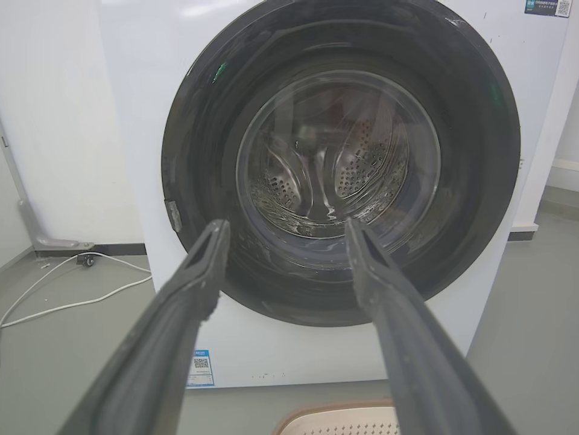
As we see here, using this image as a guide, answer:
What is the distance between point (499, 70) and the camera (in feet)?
1.12

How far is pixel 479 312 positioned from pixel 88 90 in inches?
46.66

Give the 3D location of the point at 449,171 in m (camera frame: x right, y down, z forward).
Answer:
(0.231, -0.066, 0.421)

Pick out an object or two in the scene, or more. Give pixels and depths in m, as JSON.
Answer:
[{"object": "door", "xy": [488, 157], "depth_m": 0.396}]

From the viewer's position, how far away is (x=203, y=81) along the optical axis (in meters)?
0.35

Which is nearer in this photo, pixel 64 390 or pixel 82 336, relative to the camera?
pixel 64 390

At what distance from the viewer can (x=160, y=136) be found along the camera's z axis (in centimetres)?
40.3

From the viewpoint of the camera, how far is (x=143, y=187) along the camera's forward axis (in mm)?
434

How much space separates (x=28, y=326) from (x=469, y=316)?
1.15 meters

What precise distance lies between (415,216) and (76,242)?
119.5 cm

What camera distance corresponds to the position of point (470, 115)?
1.231ft

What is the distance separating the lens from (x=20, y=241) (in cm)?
104.1

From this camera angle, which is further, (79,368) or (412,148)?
(79,368)

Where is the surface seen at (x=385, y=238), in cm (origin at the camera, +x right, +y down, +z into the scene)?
(16.5, 3.6, 50.9)

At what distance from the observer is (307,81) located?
38.8cm

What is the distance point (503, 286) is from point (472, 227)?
70.2 centimetres

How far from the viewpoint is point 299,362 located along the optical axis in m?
0.60
